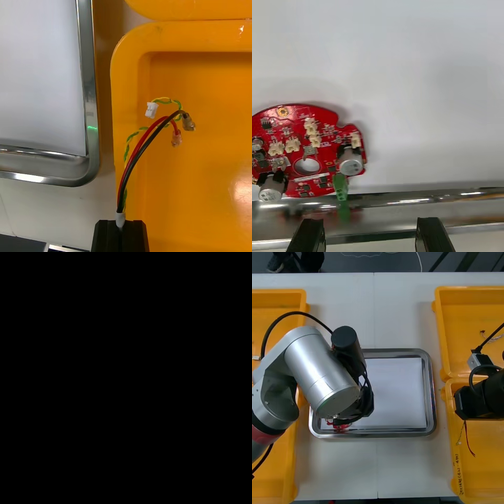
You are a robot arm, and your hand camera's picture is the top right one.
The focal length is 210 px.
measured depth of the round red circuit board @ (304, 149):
144mm
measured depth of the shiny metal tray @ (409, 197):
187mm
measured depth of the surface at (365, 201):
181mm
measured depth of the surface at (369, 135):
159mm
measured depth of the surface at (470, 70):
147mm
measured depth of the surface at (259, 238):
155mm
